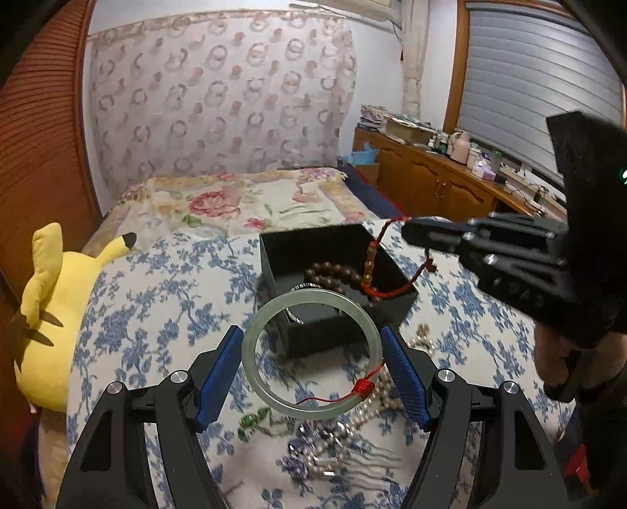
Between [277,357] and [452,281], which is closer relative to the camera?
[277,357]

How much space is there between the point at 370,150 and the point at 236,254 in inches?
74.02

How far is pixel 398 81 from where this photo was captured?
1.72m

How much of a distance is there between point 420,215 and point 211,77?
1.94 meters

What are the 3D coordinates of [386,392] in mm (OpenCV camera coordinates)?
(66, 114, 189)

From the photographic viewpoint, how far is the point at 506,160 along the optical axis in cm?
119.6

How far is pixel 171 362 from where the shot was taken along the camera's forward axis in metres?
0.19

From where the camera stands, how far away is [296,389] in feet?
0.62

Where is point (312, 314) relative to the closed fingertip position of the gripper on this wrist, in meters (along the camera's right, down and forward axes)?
(0.000, 0.015, 0.121)

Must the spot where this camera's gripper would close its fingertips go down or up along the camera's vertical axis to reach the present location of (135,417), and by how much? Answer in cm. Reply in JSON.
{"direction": "down", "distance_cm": 1.8}

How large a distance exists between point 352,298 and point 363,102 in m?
2.34

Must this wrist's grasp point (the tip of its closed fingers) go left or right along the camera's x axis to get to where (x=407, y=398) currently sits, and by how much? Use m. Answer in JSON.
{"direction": "right", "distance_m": 0.036}

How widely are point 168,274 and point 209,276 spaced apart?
0.06 m

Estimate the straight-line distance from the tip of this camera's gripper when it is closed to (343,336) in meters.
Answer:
0.09

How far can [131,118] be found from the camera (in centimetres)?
122.4

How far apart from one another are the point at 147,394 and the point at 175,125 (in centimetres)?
209.9

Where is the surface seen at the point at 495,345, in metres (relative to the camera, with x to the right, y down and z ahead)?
(0.233, 0.101, 0.231)

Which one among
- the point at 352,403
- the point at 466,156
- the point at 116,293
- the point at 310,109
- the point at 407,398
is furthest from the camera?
the point at 310,109

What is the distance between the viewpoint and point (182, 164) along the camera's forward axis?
1685mm

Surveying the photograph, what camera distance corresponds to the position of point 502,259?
9.2cm

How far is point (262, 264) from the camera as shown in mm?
268

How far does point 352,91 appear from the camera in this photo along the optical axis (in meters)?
1.76

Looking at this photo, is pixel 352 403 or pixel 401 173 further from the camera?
pixel 401 173

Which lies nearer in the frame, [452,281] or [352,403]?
[352,403]

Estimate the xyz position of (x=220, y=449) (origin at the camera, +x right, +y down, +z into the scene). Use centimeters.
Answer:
(-7.3, 14.4, 13.8)

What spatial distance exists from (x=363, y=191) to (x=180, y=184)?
102.2 centimetres

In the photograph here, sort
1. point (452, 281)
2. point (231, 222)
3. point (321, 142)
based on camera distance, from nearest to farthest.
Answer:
point (452, 281)
point (231, 222)
point (321, 142)
